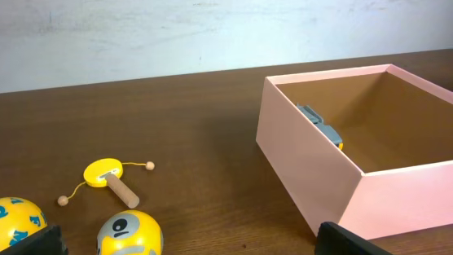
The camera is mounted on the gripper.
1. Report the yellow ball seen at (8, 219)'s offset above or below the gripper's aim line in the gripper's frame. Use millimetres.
down by 84
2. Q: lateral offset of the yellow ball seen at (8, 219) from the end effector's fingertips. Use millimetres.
left by 157
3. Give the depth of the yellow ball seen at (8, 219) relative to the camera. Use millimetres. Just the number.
223
